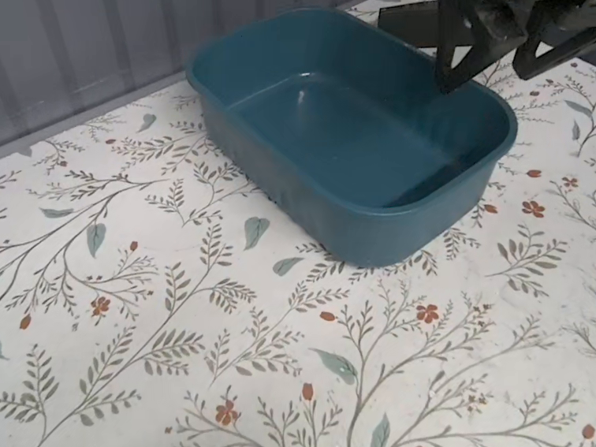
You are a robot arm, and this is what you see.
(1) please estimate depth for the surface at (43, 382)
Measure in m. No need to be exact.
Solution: about 0.31 m
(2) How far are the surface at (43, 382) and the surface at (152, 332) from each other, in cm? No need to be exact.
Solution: about 7 cm
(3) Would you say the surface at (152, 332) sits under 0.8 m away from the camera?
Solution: yep
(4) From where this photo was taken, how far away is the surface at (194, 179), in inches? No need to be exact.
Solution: about 17 in
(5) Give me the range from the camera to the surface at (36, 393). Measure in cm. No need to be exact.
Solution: about 31 cm
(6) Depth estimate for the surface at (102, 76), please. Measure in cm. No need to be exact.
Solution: about 52 cm
